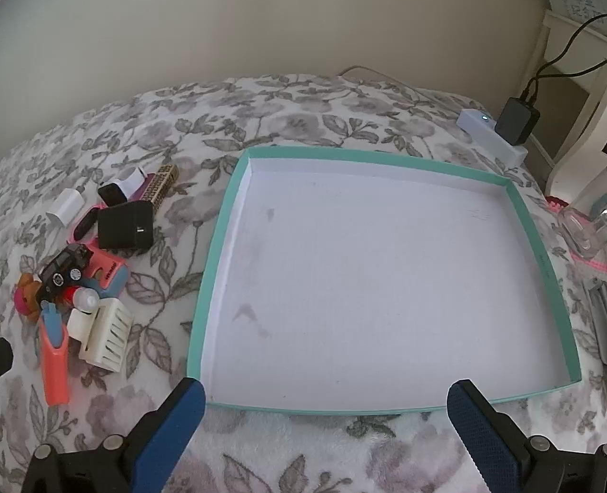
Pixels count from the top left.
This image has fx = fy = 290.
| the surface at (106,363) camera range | 17 cm |
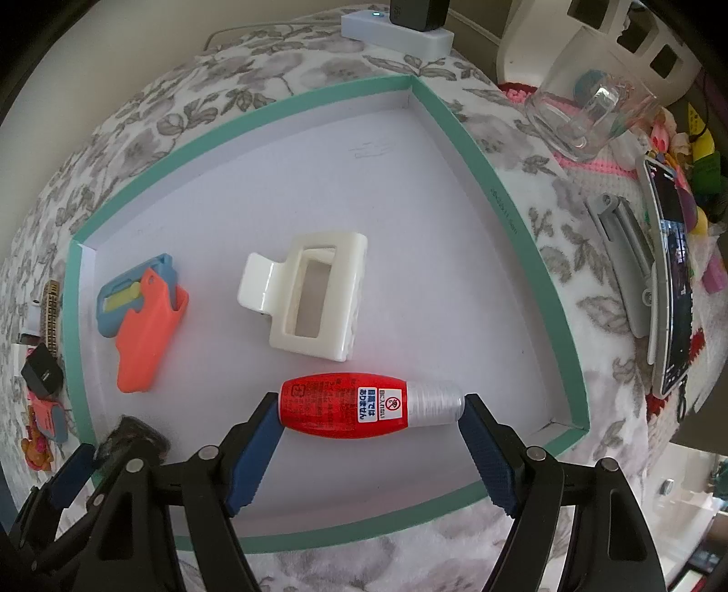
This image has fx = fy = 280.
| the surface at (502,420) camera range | 13 cm |
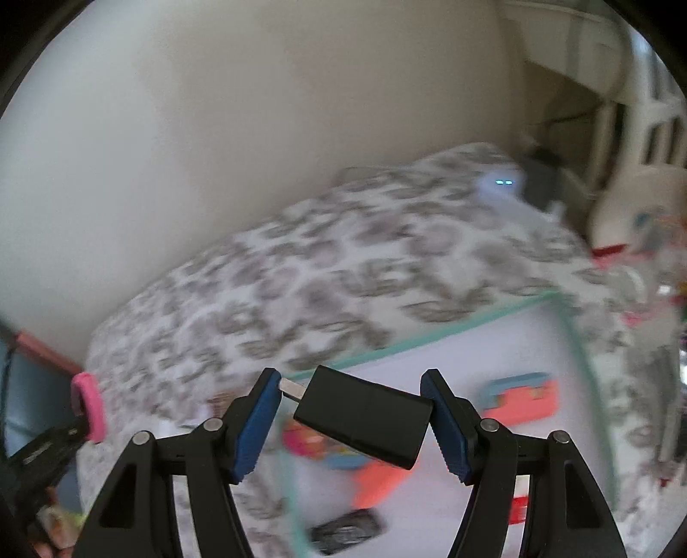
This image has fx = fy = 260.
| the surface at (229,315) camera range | 37 cm |
